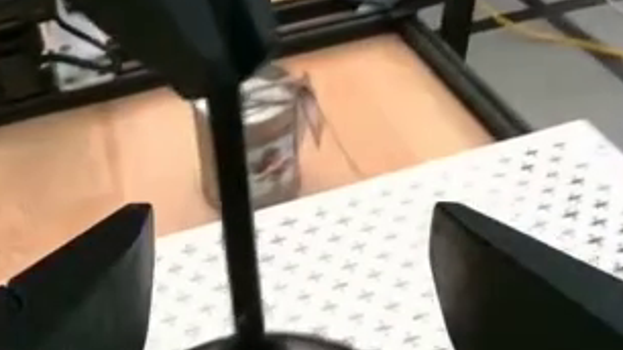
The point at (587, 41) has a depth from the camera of 211.2 cm.
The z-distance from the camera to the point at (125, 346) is 8.7 cm.
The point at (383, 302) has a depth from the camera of 28.1 cm.
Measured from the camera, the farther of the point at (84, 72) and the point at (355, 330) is the point at (84, 72).
